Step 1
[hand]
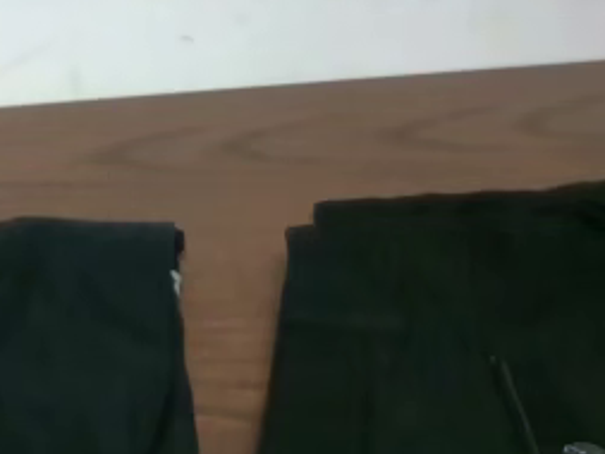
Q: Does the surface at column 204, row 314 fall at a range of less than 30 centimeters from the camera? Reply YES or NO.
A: NO
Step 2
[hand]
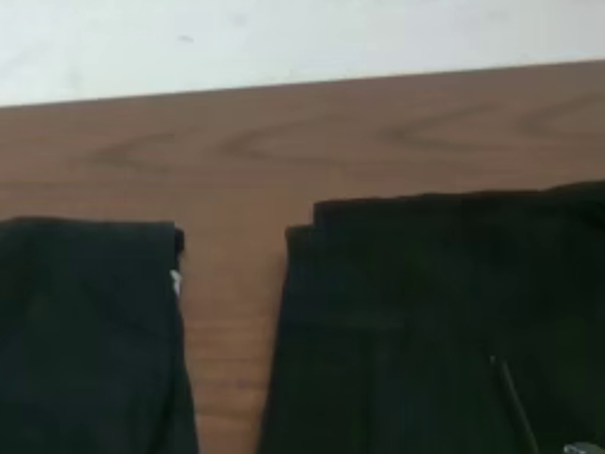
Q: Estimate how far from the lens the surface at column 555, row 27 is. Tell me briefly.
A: 62.5 centimeters, roughly.
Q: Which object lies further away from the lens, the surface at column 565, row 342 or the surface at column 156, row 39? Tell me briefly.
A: Looks like the surface at column 156, row 39.
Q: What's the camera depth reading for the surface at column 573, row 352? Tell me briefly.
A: That's 34.9 centimeters.
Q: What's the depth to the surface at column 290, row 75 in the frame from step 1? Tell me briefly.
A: Depth: 60.2 centimeters.
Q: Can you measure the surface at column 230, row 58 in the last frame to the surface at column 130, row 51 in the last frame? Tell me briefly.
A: Around 7.6 centimeters.
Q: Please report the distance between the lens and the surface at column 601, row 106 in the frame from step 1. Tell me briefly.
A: The depth is 58.0 centimeters.
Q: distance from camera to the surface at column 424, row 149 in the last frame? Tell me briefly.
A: That's 52.1 centimeters.
